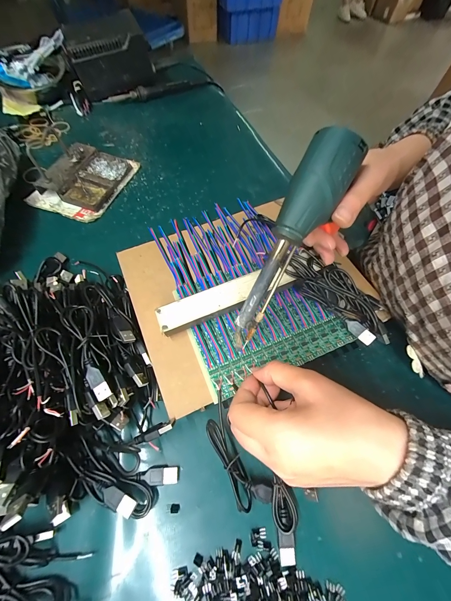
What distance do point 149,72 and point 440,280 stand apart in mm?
628

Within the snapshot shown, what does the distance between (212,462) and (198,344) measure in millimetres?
113

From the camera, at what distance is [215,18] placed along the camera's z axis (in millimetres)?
1928

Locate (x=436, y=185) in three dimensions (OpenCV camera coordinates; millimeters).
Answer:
(161, -88, 188)

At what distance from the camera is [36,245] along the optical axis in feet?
1.16

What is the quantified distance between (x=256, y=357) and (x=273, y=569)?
0.17 metres

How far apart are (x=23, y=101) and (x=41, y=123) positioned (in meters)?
0.08

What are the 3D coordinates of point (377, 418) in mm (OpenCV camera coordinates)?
(101, 78, 164)

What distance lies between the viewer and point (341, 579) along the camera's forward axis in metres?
0.20

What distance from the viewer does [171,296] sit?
28.2cm

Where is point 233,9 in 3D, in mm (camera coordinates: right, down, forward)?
(59, -2172, 1836)

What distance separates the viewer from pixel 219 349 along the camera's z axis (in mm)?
253

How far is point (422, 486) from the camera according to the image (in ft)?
0.49

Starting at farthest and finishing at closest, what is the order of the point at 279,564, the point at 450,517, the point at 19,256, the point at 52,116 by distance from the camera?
the point at 52,116, the point at 19,256, the point at 279,564, the point at 450,517

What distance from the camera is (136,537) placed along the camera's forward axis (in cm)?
21.5

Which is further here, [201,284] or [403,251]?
[201,284]

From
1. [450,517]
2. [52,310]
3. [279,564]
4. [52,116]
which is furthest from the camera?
[52,116]

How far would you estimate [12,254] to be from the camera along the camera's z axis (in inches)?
13.68

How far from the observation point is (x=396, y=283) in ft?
0.74

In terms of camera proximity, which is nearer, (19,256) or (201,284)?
(201,284)

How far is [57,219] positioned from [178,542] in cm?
42.4

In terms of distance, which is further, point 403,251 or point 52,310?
point 52,310

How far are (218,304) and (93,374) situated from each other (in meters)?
0.13
